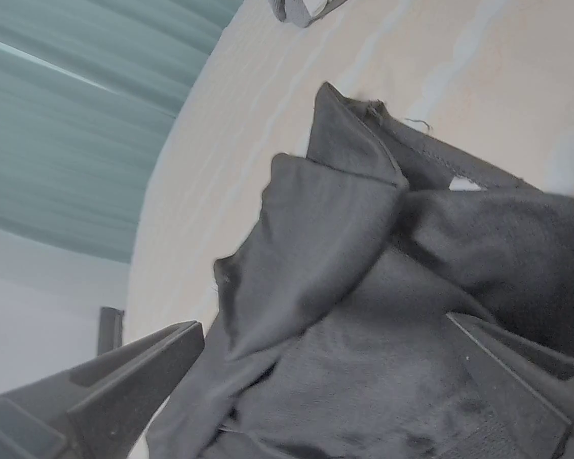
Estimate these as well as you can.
Checking the spot at (266, 204) against the spot at (203, 259), the one with less depth is the spot at (266, 204).
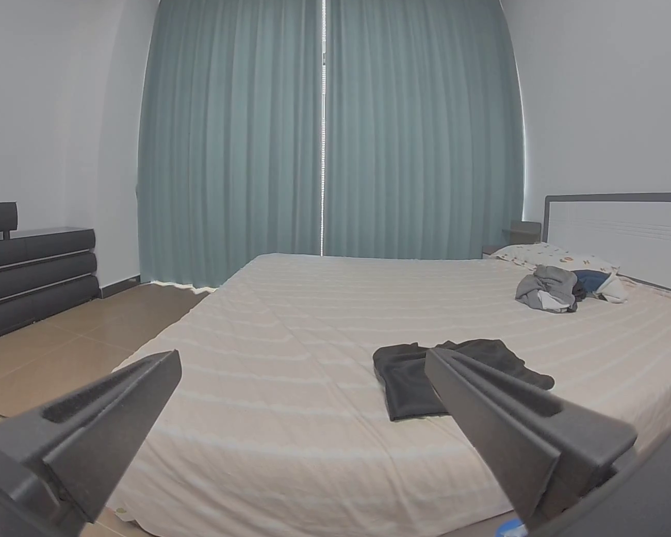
Checking the spot at (108, 31) against the spot at (202, 411), the one with less depth is the spot at (202, 411).
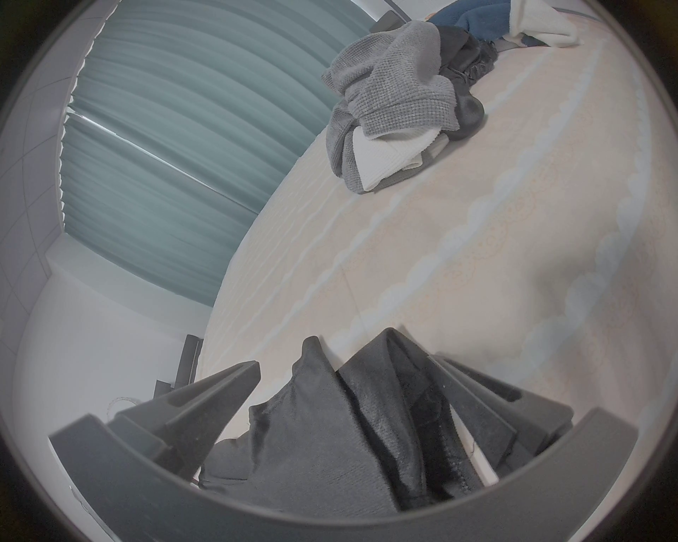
Checking the spot at (210, 148) against the spot at (170, 282), the one with less depth is the spot at (210, 148).
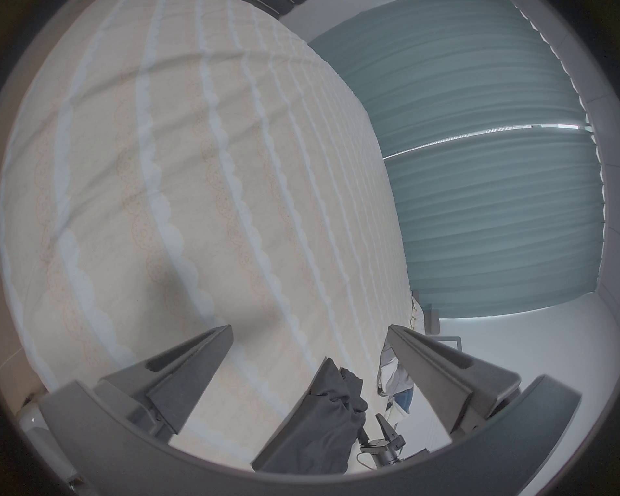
Checking the spot at (223, 167) against the spot at (356, 180), the one with less depth is the spot at (223, 167).
